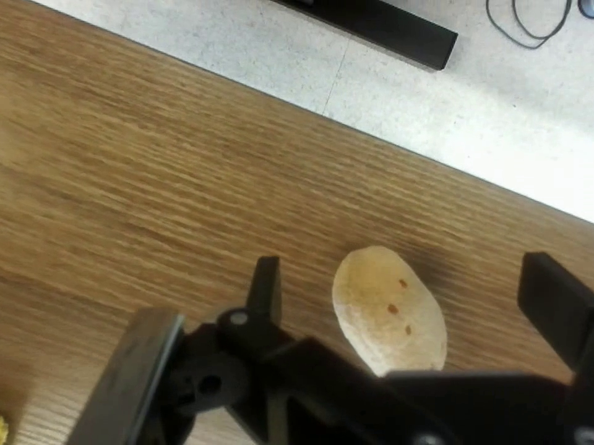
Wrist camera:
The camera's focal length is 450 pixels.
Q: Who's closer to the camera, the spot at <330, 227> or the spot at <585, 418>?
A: The spot at <585, 418>.
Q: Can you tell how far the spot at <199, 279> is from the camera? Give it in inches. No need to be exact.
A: ~8 in.
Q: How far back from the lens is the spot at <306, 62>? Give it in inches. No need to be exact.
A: ~8 in.
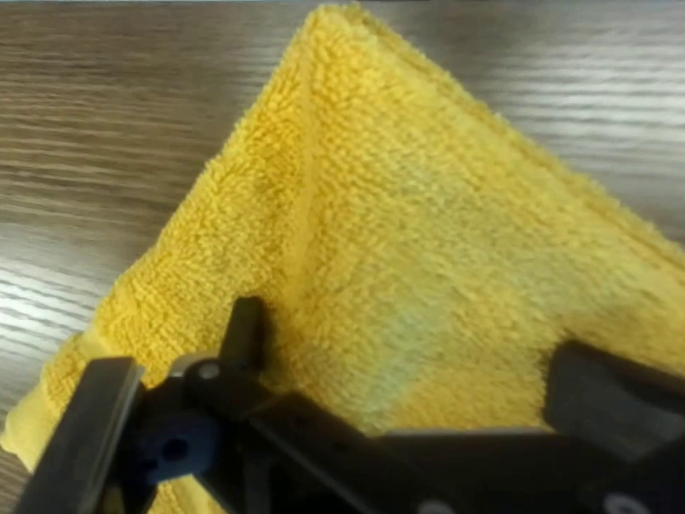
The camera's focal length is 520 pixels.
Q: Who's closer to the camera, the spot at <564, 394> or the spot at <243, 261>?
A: The spot at <564, 394>.
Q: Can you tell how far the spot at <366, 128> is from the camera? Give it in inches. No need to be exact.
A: ~5 in.
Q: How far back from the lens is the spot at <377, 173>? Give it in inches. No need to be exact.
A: ~5 in.
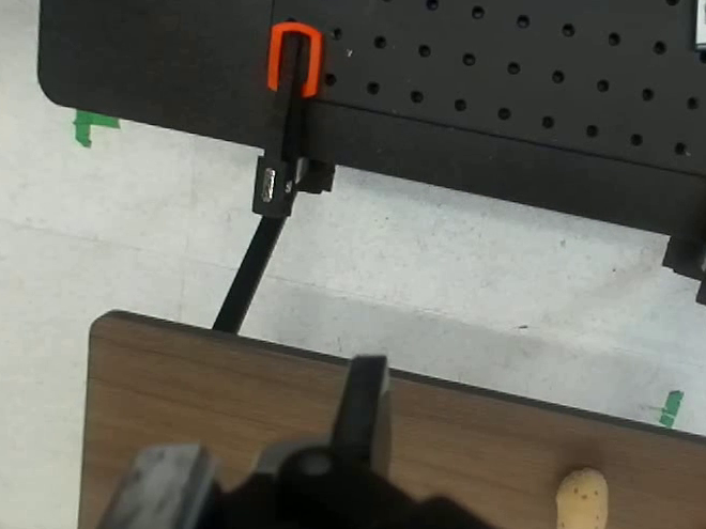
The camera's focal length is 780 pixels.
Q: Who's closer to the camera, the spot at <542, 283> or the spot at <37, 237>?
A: The spot at <542, 283>.
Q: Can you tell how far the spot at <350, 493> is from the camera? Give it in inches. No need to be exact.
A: ~4 in.
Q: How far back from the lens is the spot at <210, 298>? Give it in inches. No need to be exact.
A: ~55 in.
